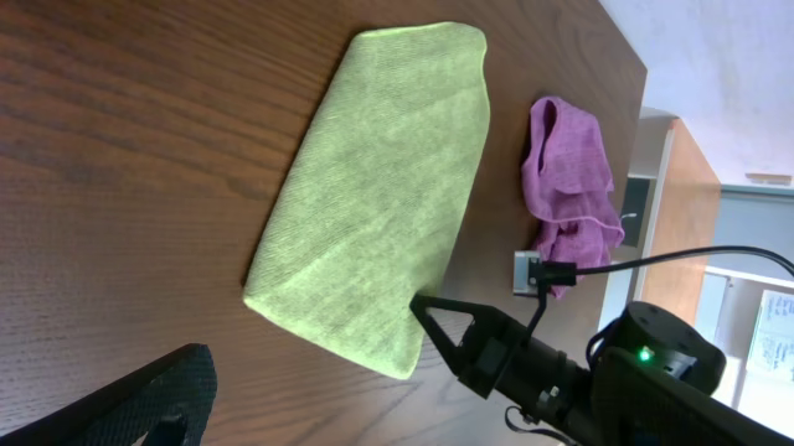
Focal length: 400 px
distance from fingertips to the green cloth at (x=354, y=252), in cm? Format: JSON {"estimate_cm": 22.8}
